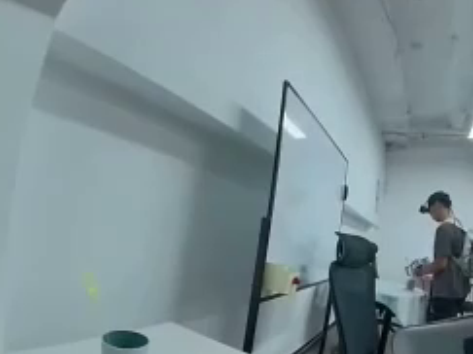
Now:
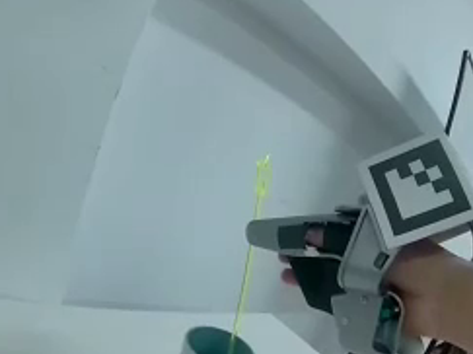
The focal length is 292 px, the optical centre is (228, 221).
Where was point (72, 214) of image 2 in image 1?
[0, 279]
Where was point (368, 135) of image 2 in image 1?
[222, 159]
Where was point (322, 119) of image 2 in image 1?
[179, 157]
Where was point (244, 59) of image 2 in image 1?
[106, 125]
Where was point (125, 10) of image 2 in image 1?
[11, 119]
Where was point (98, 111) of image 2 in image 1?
[4, 199]
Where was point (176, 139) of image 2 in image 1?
[62, 201]
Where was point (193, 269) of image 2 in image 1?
[100, 302]
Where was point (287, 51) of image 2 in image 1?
[140, 110]
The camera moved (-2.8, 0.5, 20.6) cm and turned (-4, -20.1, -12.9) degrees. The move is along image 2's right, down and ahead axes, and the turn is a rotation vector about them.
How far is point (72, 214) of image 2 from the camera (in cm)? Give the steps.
Match in image 1: (0, 279)
Lens distortion: too large to triangulate
Estimated depth ≈ 41.8 cm
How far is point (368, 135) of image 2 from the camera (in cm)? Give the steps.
Match in image 1: (222, 159)
Lens distortion: too large to triangulate
Estimated depth ≈ 100.9 cm
